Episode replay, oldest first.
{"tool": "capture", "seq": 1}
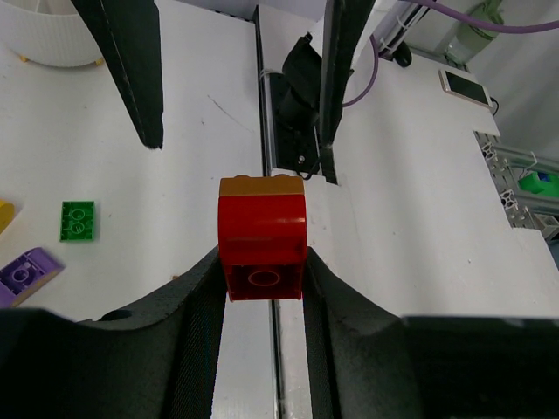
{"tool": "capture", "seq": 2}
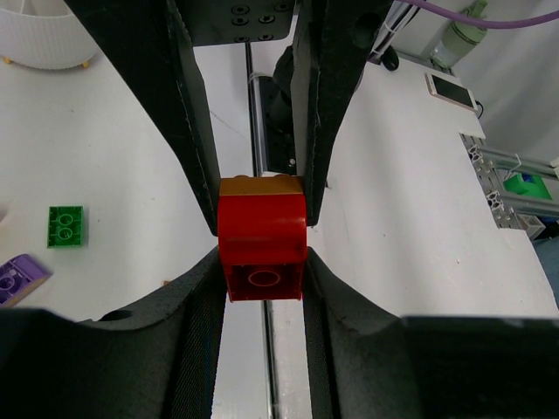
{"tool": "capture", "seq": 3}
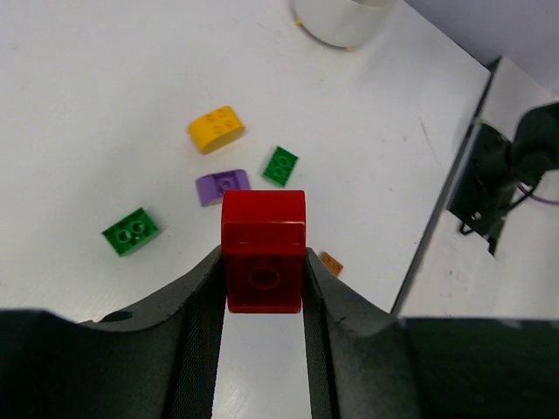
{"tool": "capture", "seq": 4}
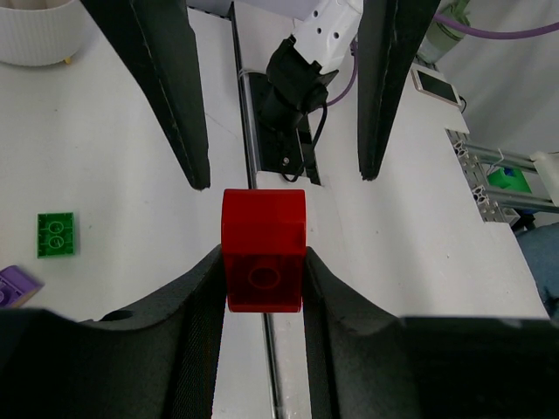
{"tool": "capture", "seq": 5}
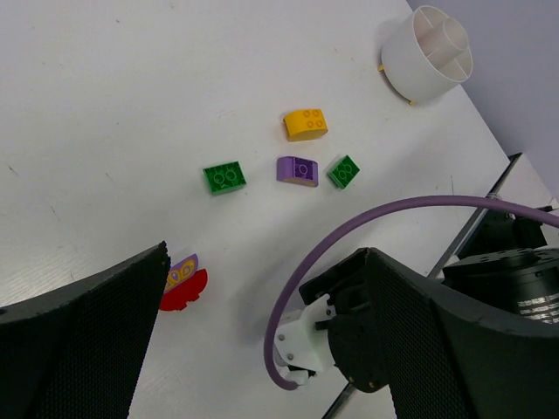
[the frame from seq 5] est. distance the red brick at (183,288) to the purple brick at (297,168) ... 8.6 in
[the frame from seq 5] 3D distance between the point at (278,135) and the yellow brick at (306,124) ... 1.7 in
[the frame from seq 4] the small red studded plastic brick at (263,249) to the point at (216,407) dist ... 11.9 in
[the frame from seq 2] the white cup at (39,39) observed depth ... 15.7 in
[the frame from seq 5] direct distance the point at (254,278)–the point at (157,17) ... 14.4 in
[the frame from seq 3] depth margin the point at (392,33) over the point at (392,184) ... 3.6 in
